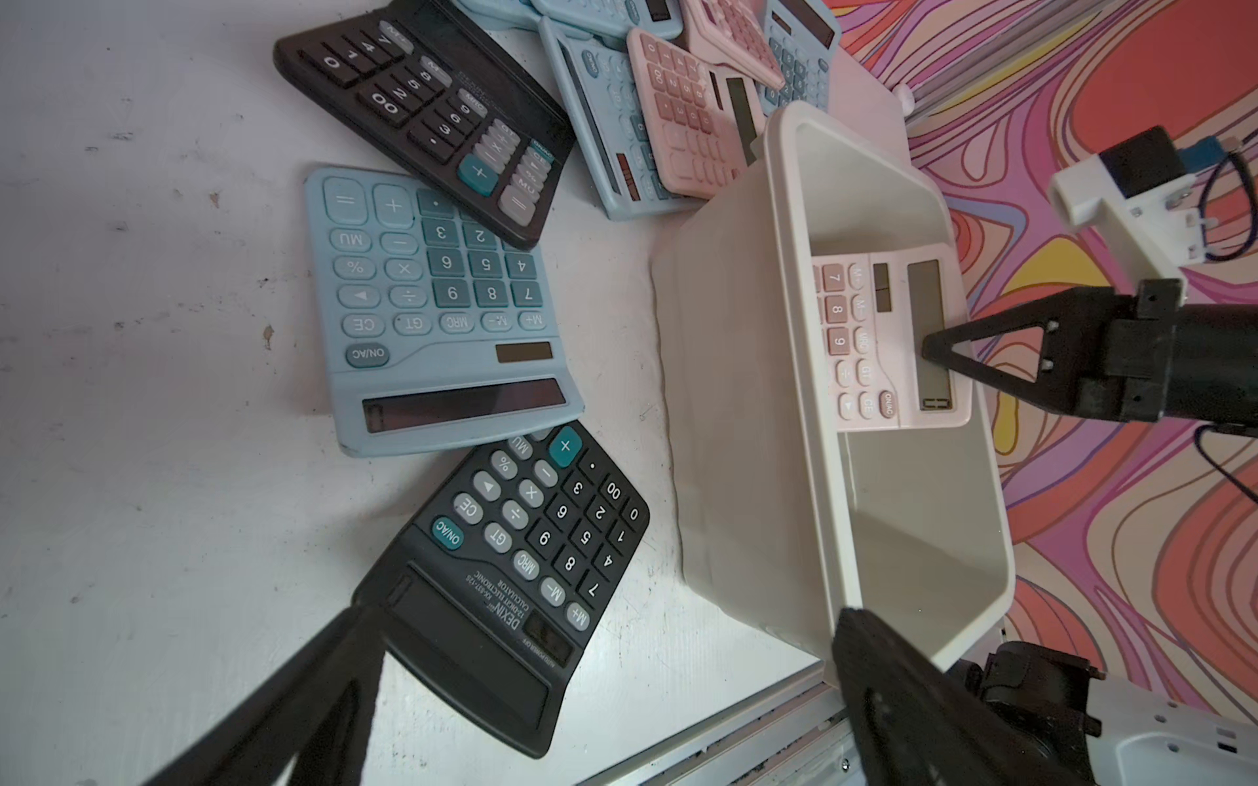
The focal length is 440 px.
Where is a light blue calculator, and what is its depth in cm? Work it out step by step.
Pixel: (443, 348)
Edge pixels: (321, 317), (546, 285)
Size in pixels = √((546 - 321)² + (317 - 285)²) = 227 px
Physical size ≈ 11.5 cm
Depth = focal length × physical size / size in pixels = 440 × 11.5 / 227 = 22.3 cm
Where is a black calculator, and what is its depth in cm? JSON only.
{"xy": [403, 69], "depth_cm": 21.2}
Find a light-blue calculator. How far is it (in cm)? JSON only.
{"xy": [801, 25], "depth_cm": 49.6}
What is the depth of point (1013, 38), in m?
0.651
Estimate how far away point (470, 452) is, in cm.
23.5
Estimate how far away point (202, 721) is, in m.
0.176
